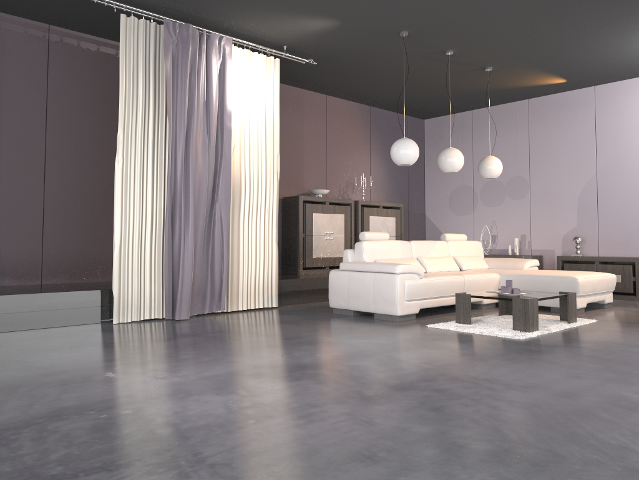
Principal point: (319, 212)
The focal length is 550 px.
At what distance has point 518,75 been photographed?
750cm

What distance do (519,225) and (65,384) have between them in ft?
24.3

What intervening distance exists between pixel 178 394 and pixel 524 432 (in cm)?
157

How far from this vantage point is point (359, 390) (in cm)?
275

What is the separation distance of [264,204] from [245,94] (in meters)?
1.22

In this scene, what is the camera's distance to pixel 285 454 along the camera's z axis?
191cm

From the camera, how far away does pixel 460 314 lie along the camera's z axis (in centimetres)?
495

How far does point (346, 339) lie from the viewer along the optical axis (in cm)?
422

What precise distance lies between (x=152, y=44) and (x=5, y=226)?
2296mm

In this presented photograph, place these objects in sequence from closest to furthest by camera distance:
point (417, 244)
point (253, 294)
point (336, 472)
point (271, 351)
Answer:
point (336, 472) → point (271, 351) → point (253, 294) → point (417, 244)

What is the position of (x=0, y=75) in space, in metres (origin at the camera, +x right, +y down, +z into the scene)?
(-3.14, -1.35, 5.45)

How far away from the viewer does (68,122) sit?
588 cm

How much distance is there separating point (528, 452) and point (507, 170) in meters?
7.51

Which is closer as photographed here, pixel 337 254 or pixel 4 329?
pixel 4 329

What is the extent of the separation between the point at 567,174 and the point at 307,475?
759 cm

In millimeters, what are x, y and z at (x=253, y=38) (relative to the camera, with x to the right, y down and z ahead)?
(-740, -1936, 6152)

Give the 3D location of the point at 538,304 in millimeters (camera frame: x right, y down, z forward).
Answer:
(2376, 989, 5986)

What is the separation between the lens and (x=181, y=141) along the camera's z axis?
17.4 feet

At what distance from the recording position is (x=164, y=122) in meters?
5.34

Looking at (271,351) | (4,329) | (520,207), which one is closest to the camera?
(271,351)

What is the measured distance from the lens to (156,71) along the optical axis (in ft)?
17.5

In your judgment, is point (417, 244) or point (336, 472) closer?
point (336, 472)

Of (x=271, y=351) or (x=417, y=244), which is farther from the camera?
(x=417, y=244)
